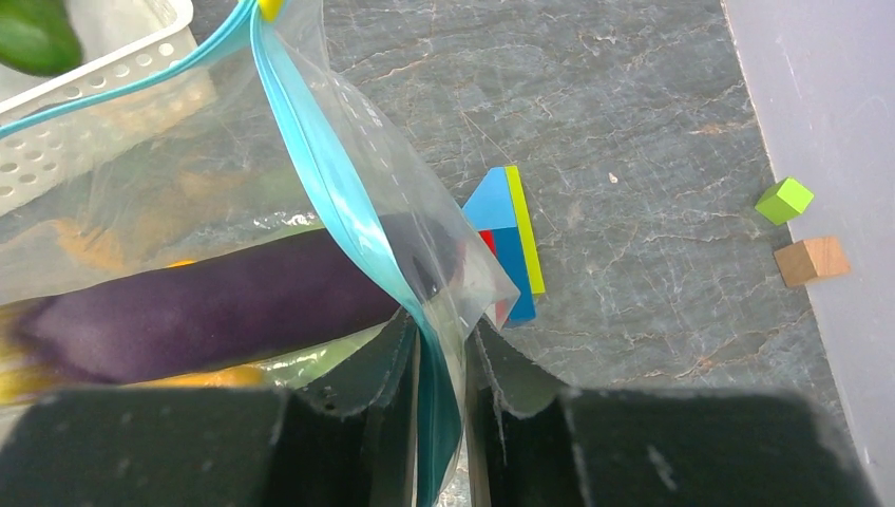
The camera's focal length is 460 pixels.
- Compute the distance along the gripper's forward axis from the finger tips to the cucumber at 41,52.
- 21.7 cm
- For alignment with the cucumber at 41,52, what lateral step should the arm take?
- 27.0 cm to the left
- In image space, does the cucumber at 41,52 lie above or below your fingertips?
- above
